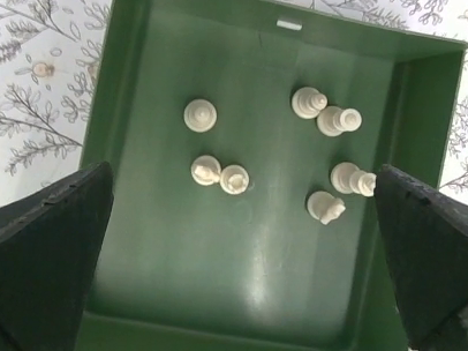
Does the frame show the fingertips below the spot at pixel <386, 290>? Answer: No.
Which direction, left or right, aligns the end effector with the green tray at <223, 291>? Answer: For the green tray at <223, 291>, it's left.
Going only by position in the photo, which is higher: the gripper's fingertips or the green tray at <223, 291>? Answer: In the photo, the gripper's fingertips appear higher than the green tray at <223, 291>.
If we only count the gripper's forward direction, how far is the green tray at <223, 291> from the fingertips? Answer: Around 1.6 cm forward.
